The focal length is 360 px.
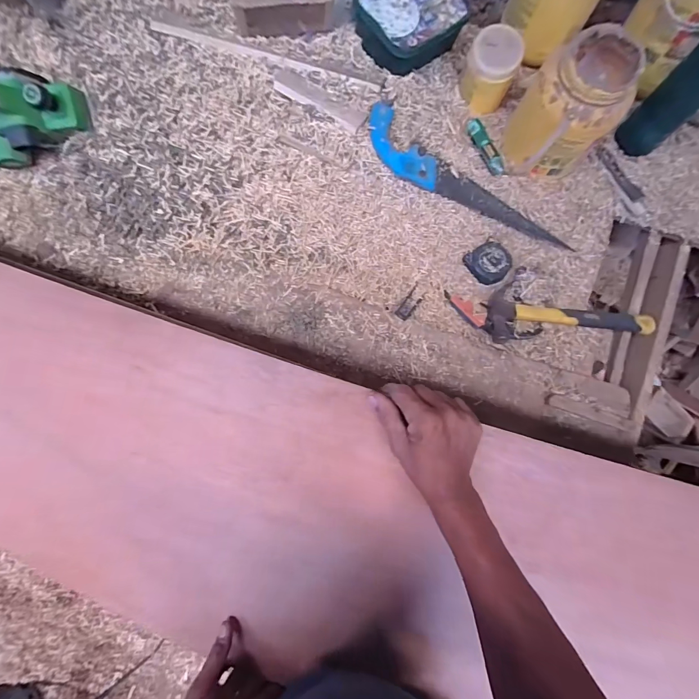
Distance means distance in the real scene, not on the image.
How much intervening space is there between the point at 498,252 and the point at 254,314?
492mm

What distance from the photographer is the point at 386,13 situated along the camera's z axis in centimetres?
65.8

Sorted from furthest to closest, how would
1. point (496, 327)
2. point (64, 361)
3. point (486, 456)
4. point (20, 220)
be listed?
point (20, 220), point (496, 327), point (64, 361), point (486, 456)

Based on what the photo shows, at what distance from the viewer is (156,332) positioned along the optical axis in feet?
1.53

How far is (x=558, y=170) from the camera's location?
0.69 m

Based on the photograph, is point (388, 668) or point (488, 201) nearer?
point (388, 668)

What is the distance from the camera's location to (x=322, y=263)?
2.339 feet

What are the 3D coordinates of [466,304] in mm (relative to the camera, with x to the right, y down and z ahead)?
(229, -87, 697)

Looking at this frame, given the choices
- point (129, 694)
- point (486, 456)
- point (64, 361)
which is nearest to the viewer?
point (486, 456)

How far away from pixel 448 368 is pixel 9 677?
1.76 metres

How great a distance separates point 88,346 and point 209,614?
0.42 metres

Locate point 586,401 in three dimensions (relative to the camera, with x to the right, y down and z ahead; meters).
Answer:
(0.447, 0.098, 0.674)

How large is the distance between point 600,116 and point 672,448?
1.16m

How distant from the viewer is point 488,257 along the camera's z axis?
698mm

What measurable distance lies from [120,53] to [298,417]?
2.706ft

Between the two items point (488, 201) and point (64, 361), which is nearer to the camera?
point (64, 361)

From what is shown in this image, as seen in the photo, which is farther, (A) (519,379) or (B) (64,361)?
(A) (519,379)

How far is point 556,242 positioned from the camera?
0.74m

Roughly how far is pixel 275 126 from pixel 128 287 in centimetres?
42.3

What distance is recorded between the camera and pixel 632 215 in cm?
73.2

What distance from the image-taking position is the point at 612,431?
0.65 m

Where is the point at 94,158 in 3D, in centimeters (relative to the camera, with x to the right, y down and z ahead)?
(-49.9, -37.3, 69.6)

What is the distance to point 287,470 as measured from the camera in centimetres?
47.4
